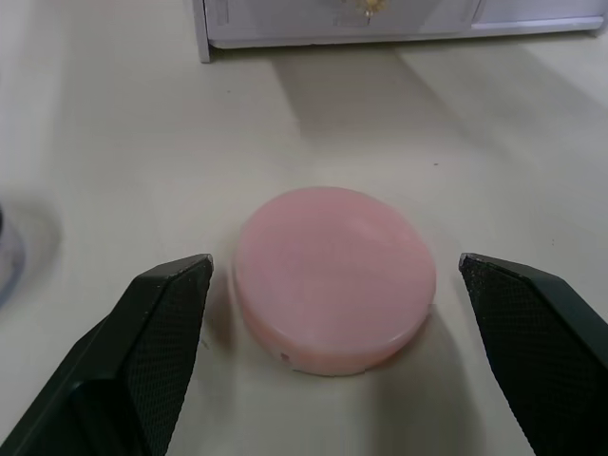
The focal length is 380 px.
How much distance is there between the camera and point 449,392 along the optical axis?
0.302ft

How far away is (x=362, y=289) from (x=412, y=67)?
6.25 inches

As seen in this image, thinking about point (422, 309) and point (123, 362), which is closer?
point (123, 362)

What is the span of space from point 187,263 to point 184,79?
128 millimetres

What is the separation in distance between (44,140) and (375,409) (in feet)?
0.506

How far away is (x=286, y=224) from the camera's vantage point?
0.094 m

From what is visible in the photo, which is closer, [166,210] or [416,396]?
[416,396]

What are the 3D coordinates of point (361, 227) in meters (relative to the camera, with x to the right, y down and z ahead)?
(0.015, 0.001, 0.094)

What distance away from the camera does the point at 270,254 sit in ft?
0.304

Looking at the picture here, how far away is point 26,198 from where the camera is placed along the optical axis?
4.93 inches

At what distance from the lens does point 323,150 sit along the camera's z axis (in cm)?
15.0

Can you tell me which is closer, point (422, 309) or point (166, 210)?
point (422, 309)

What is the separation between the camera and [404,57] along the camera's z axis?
0.209 m

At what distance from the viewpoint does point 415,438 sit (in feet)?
0.280

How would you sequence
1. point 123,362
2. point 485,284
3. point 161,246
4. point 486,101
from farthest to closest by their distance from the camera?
point 486,101 > point 161,246 > point 485,284 > point 123,362

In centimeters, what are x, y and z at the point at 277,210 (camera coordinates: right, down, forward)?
(-0.6, -0.3, 9.6)

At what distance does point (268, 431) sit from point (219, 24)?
0.171 m

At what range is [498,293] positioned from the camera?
8.2 centimetres

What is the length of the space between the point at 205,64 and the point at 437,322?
0.168m

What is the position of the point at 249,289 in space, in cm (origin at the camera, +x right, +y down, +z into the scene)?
(-1.2, 1.6, 8.9)

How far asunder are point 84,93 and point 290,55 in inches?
4.10

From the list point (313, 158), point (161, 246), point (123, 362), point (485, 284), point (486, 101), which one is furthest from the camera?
point (486, 101)

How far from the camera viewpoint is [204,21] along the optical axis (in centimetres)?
17.8
